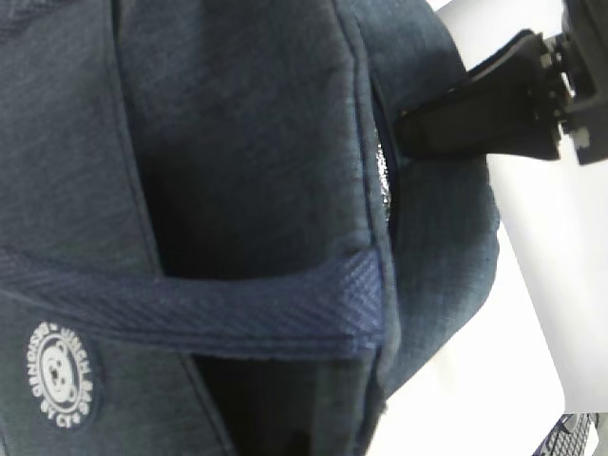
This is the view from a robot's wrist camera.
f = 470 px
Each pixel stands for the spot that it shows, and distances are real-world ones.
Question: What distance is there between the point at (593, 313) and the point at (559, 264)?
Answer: 7.4 cm.

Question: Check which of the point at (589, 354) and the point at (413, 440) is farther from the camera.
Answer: The point at (589, 354).

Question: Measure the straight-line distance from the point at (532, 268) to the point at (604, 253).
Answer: 8.9 cm.

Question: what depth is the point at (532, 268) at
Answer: 65.4 cm.

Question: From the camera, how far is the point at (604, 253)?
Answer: 60.0 cm.

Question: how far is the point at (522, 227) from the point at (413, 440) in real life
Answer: 36.7 cm.

